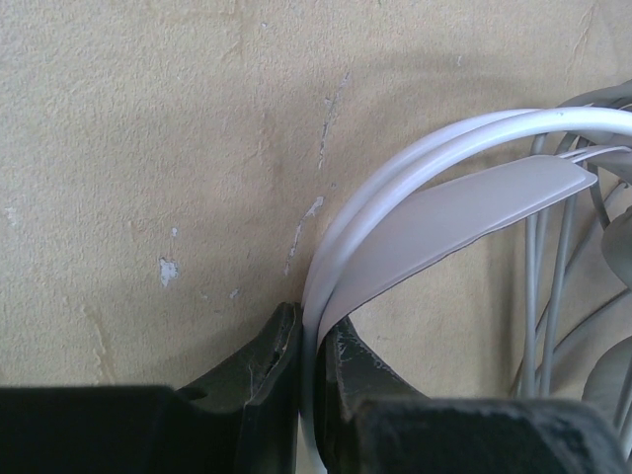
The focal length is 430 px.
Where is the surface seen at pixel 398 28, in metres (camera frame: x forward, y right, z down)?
(0.159, 0.031, -0.079)

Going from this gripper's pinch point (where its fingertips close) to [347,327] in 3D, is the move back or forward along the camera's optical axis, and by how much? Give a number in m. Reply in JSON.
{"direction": "back", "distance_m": 0.029}

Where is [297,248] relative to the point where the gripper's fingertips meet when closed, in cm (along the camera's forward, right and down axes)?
(0.5, -0.6, -2.2)

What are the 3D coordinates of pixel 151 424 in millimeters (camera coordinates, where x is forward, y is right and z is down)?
(33, -13, 15)

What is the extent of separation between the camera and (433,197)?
0.116 meters

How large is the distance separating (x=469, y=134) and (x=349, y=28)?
0.065m

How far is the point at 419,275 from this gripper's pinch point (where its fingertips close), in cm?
5.5

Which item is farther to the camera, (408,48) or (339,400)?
(408,48)

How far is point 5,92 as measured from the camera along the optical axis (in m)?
0.112

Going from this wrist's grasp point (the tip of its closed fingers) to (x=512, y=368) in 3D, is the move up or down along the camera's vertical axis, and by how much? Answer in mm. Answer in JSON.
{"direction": "down", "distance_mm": 42}

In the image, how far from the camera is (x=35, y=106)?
4.55 inches

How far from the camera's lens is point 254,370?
88 millimetres

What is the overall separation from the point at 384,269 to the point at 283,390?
0.039 meters

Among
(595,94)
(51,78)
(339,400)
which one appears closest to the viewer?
(339,400)

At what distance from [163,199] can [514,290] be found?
16.8cm

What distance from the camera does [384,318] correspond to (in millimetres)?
174

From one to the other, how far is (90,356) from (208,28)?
105mm

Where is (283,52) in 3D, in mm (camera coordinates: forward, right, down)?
(142, -10, -61)

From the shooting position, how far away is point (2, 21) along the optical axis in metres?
0.110

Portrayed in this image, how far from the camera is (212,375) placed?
0.085 metres

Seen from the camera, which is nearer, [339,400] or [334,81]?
[339,400]

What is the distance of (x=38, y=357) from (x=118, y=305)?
2.5cm

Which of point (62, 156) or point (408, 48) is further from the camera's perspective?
point (408, 48)

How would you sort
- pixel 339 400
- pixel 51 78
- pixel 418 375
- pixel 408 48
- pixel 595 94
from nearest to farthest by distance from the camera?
1. pixel 339 400
2. pixel 51 78
3. pixel 595 94
4. pixel 408 48
5. pixel 418 375

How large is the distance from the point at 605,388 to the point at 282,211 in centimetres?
16.1

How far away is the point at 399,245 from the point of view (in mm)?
111

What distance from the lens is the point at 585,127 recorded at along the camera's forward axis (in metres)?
0.115
